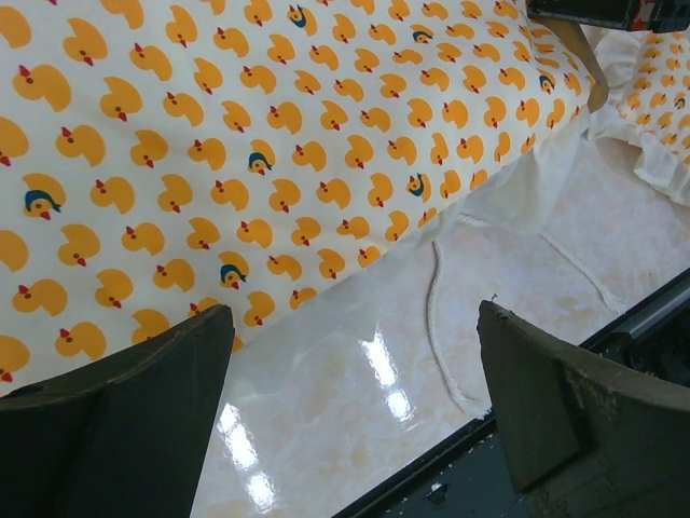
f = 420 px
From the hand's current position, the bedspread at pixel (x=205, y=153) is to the left.
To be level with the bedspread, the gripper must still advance 7.5 centimeters.
